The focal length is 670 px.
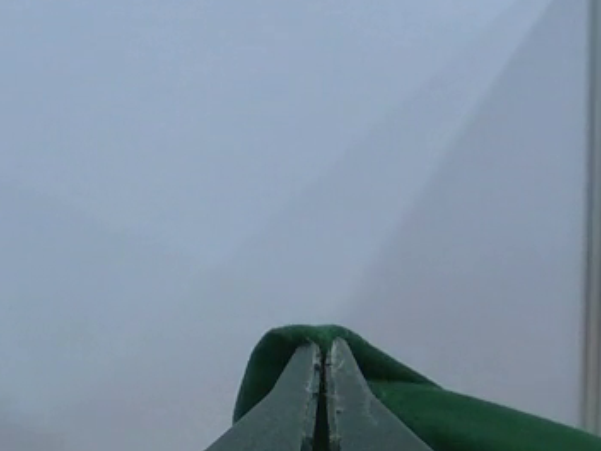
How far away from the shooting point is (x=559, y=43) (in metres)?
1.00

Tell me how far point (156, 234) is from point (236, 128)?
6.17 inches

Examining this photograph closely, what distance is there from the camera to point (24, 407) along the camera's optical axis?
73.9 cm

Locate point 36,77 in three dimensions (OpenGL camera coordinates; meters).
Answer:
(-0.268, 0.149, -0.697)

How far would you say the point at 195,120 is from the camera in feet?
2.56

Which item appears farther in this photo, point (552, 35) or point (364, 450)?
point (552, 35)

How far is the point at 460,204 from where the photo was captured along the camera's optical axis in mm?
976

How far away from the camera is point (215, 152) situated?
2.618 ft

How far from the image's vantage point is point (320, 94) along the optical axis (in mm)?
848

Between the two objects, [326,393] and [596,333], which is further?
[596,333]

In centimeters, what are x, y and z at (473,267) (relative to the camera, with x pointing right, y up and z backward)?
(26.5, -6.4, -100.8)

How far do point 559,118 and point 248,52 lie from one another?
0.52m

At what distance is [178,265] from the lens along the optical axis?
2.620 ft

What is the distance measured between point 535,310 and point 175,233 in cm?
62.5

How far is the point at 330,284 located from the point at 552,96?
1.503 ft

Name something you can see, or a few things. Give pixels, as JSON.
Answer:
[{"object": "green cloth", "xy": [504, 445]}]

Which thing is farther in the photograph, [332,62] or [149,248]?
[332,62]

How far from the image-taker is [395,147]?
91.0 cm
